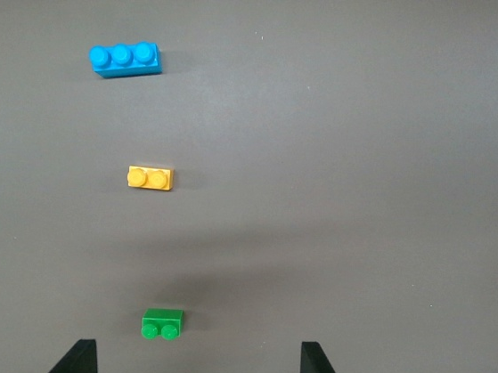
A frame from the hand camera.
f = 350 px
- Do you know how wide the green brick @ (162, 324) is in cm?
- 6.4 centimeters
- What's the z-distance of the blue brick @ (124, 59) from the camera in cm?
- 48.4 centimeters
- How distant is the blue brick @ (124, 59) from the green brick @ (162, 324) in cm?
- 40.6 centimeters
